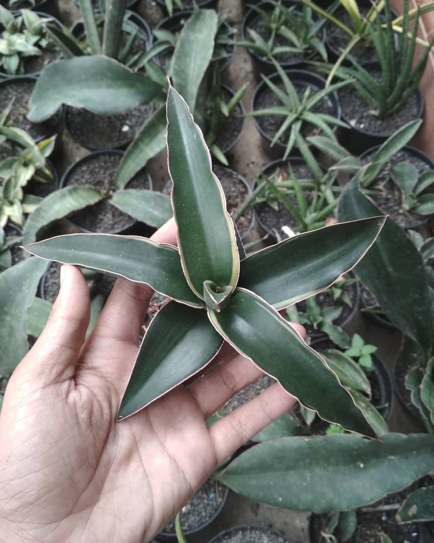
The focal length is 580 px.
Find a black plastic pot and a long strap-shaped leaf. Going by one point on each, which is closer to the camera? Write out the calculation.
Black plastic pot: pixel (133, 222), depth ≈ 47.6 cm
Long strap-shaped leaf: pixel (198, 204), depth ≈ 27.2 cm
Compare the depths: 27.2 < 47.6
Answer: long strap-shaped leaf
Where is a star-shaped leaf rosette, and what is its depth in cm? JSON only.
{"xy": [224, 285], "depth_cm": 27.8}
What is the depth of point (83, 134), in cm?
51.8
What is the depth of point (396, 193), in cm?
47.5
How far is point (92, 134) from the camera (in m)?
0.519
